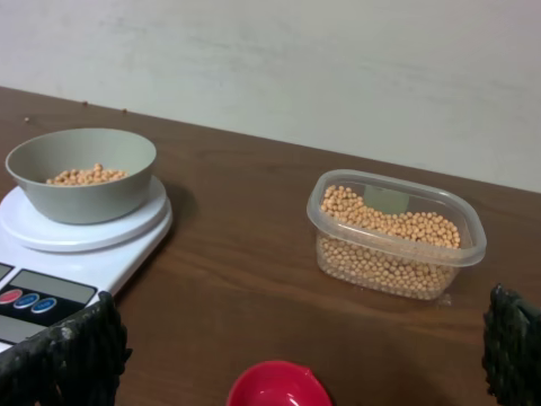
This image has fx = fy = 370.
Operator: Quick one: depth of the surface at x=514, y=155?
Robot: 55.6 cm
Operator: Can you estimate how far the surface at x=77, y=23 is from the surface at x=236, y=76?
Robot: 27.2 cm
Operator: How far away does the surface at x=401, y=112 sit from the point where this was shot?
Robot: 56.4 cm
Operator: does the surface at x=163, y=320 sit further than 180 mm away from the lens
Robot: yes
